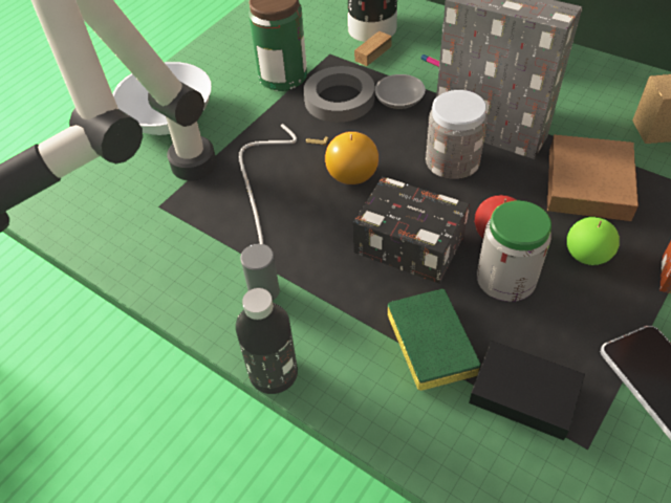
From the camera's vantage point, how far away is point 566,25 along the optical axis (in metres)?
0.85

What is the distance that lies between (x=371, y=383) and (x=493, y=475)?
0.539ft

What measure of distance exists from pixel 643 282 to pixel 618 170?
0.17 meters

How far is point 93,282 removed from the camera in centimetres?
90.3

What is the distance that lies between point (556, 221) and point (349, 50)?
499 mm

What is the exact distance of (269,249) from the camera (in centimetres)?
83.0

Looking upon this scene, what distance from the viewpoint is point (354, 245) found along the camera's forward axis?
902mm

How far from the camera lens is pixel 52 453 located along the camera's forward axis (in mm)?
1620

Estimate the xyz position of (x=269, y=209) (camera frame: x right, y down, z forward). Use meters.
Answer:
(-0.095, -0.061, 0.973)

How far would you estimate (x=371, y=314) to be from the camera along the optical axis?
0.85m

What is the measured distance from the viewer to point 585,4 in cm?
126.9

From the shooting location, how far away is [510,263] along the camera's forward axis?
79.4 centimetres

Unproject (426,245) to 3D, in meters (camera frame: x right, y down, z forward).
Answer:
(0.111, -0.007, 0.838)

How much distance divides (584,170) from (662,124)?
0.489ft

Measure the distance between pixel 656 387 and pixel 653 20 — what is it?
742 mm

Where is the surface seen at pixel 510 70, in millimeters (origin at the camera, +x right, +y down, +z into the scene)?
(234, -244, 927)

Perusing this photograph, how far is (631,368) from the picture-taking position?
785 mm

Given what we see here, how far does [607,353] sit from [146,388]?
1.25 meters
